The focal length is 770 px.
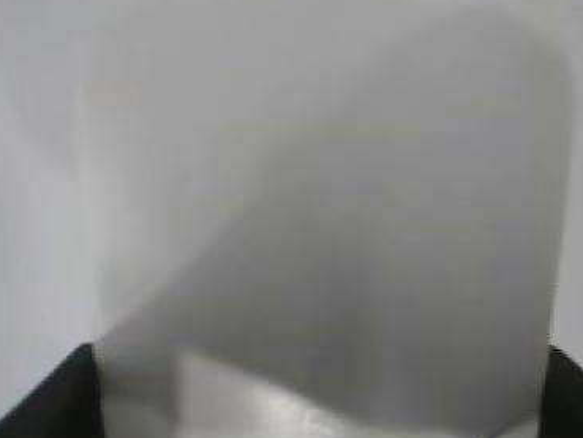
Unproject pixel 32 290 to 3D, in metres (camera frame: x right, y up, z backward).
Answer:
(-0.082, -0.022, -0.249)

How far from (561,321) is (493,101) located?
0.164 meters

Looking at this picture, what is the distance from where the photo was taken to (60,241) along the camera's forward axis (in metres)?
0.246

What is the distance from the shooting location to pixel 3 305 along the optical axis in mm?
250

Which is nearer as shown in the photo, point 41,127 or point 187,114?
point 187,114

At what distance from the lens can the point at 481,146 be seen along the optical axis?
0.092 metres

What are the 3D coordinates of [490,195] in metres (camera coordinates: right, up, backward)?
(0.024, 0.003, -0.094)

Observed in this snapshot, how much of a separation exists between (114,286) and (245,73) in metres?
0.032

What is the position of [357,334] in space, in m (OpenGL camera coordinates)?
(0.009, -0.015, -0.100)

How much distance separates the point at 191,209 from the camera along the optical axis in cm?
9.5

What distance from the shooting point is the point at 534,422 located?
10.1 centimetres

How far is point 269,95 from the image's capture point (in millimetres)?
91

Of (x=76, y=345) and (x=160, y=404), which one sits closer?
(x=160, y=404)

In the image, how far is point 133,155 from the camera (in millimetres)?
94

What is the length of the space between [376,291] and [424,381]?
15 millimetres

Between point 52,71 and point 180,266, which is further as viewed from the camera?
point 52,71

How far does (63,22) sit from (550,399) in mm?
190

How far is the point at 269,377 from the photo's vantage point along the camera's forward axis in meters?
0.103

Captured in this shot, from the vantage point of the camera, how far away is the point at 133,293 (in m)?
0.100
